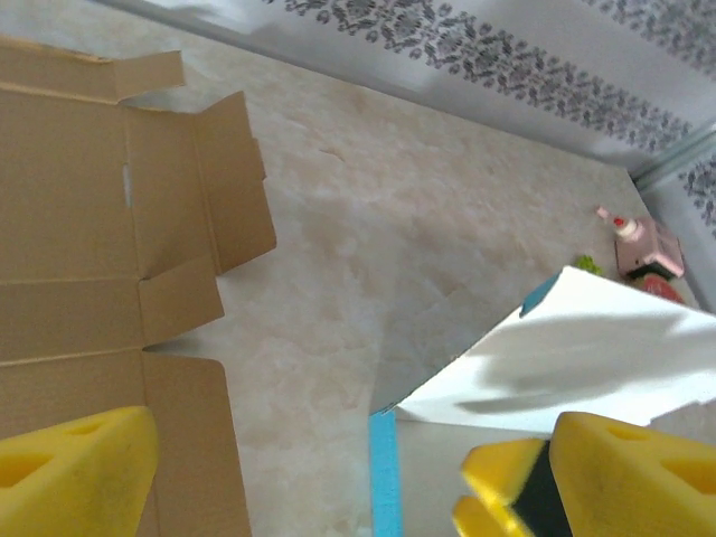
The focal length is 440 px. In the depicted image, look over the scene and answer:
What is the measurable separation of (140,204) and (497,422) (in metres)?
0.320

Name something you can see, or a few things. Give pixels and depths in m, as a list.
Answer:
- table (369, 224): 0.409 m
- flat brown cardboard (78, 257): 0.274 m

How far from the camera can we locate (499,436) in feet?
1.196

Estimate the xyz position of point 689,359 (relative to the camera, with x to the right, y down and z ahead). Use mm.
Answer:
(219, 56, 280)

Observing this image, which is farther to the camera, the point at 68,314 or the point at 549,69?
the point at 549,69

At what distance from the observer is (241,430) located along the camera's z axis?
0.901 ft

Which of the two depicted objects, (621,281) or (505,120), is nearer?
(621,281)

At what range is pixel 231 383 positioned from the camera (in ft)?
0.934

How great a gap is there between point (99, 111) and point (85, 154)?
43mm

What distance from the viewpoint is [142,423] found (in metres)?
0.089

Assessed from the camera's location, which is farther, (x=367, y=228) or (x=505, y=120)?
(x=505, y=120)

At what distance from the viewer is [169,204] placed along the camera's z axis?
1.049 feet

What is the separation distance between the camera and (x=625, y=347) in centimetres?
25.8

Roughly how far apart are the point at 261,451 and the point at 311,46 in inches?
16.40

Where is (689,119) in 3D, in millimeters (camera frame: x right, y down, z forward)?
(544, -245, 698)

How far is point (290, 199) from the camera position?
0.378 meters

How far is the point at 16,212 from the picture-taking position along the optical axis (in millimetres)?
269

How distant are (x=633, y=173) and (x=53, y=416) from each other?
914 millimetres
